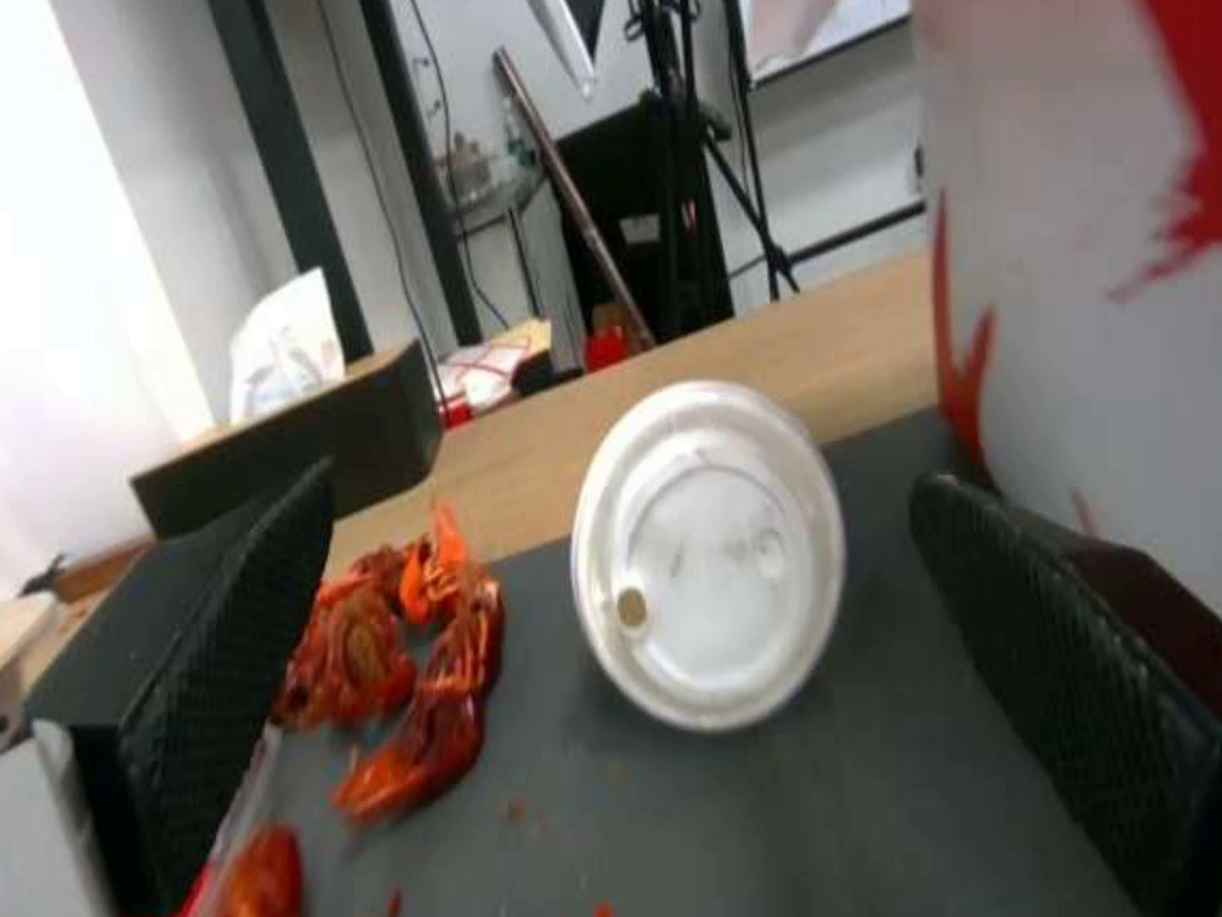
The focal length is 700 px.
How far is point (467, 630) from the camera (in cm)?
31.3
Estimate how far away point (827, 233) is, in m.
2.54
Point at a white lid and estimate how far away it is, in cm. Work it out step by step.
Pixel: (710, 542)
Edges: (571, 556), (843, 556)
Size in the image = 843 - 571 = 272 px
Actual size ~ 8.9 cm
Distance = focal length * actual size / size in the image = 700 * 8.9 / 272 = 22.9 cm
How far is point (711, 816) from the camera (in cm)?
21.8
